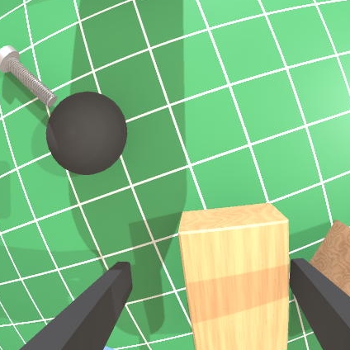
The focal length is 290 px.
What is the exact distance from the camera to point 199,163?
152 mm

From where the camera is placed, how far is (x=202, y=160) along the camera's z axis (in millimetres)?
152

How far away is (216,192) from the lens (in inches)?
6.05

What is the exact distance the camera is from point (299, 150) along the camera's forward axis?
0.147 meters

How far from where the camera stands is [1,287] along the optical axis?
0.575ft

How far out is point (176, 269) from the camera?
0.529ft

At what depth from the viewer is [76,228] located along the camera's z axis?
163mm

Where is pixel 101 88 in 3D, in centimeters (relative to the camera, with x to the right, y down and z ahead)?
(-4.1, -4.7, 15.2)

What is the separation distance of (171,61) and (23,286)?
0.173 metres

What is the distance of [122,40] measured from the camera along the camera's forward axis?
0.483 feet

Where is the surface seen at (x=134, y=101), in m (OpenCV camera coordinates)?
(-0.022, -0.039, 0.151)

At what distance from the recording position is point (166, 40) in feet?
0.477

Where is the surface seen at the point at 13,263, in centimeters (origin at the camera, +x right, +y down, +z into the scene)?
(-11.1, 5.9, 17.1)
